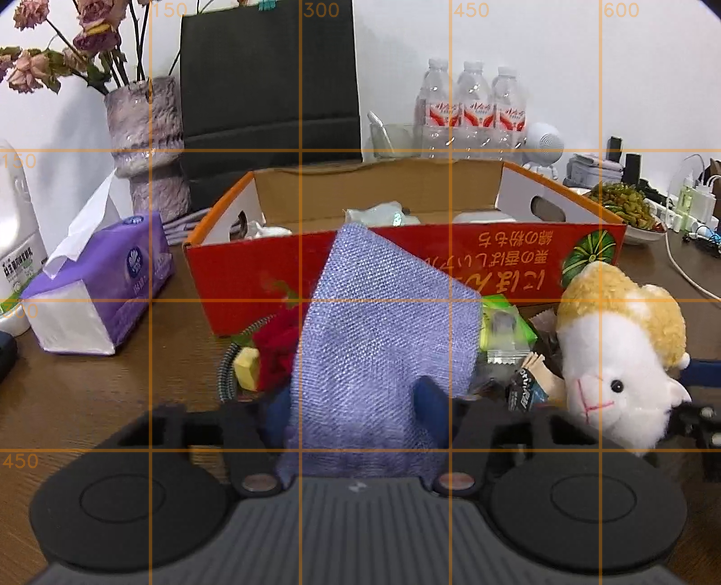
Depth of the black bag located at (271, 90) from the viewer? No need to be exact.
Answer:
384 mm
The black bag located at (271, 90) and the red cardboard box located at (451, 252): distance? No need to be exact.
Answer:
360 mm
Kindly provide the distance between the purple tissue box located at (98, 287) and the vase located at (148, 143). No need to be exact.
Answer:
329 mm
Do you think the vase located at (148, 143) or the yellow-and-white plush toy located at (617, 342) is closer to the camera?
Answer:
The yellow-and-white plush toy
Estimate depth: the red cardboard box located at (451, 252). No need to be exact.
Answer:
205 mm
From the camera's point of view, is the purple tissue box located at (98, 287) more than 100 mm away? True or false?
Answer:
True
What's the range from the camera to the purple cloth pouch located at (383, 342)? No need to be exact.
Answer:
153 mm
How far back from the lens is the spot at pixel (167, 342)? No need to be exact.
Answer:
222 mm
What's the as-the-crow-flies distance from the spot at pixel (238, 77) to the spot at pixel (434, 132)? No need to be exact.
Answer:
313 mm
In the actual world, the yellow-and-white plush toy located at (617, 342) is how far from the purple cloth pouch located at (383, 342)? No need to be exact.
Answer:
113 mm
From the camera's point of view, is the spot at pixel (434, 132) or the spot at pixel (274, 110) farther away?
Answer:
The spot at pixel (434, 132)
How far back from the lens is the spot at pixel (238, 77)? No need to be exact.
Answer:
367 mm
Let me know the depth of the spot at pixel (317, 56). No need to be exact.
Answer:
362 mm
